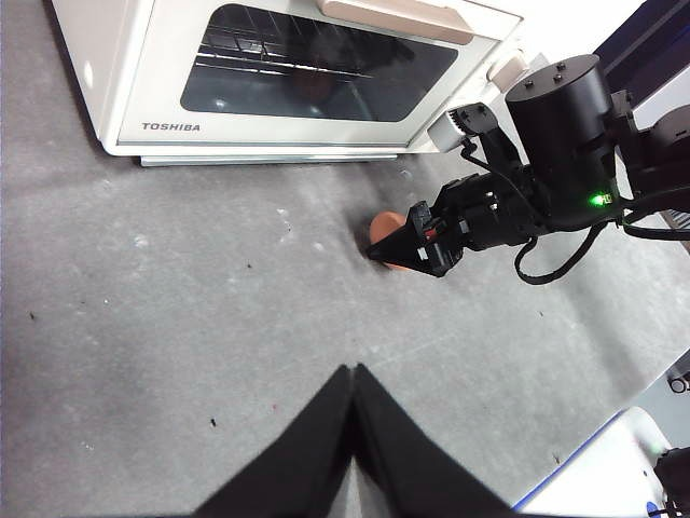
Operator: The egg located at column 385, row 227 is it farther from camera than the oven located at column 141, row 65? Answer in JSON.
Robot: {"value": true}
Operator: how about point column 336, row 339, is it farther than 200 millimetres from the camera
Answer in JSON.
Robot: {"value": true}
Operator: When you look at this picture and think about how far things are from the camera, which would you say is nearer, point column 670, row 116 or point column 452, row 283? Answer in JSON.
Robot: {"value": "point column 670, row 116"}
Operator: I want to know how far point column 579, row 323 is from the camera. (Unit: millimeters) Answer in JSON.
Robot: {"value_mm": 591}
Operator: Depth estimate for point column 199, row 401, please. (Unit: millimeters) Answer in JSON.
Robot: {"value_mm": 314}
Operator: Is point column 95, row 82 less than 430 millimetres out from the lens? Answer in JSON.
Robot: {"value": true}
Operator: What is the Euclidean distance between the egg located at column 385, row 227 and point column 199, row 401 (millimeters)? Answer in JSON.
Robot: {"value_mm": 225}
